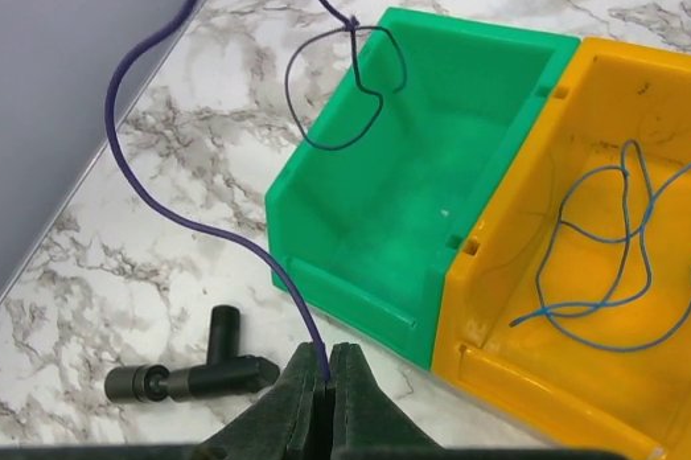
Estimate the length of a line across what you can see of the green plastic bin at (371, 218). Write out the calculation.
Physical size ≈ 18.3 cm
Edges: (332, 315), (468, 21)
Size in the image = √((468 - 332)² + (315 - 21)²) = 324 px
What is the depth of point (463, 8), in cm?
40.0
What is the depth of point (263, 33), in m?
0.484
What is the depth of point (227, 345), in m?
0.351
